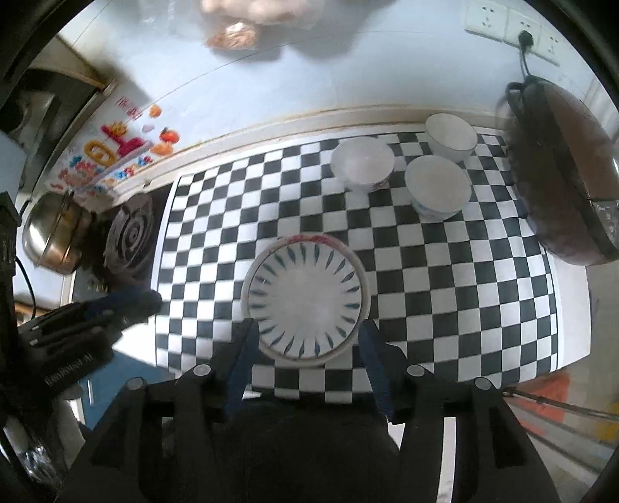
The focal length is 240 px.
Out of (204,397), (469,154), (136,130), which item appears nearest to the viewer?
(204,397)

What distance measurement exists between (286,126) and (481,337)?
52.3 cm

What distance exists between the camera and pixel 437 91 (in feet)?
1.019

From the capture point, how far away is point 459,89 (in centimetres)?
28.8

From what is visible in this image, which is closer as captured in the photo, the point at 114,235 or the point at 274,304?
the point at 274,304

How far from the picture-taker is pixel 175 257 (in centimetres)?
44.5

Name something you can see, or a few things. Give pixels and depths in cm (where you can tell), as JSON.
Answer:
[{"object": "white wall socket", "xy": [514, 30]}, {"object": "black-and-white checkered mat", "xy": [444, 290], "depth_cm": 30.3}]

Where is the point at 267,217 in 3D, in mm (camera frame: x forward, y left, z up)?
(410, 73, 83)

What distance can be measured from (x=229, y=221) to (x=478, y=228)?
442 millimetres

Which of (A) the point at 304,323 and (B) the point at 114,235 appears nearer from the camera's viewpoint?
(A) the point at 304,323

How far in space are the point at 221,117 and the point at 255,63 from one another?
15.7cm

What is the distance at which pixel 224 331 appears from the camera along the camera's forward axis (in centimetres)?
37.1

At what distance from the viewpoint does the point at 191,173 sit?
19.89 inches

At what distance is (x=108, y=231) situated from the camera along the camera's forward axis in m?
0.573

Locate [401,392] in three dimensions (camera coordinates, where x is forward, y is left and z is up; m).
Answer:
(0.068, -0.032, -0.044)

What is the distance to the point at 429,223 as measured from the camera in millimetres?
334

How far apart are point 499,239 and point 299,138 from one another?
426 mm

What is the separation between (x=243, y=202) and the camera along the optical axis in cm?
43.3
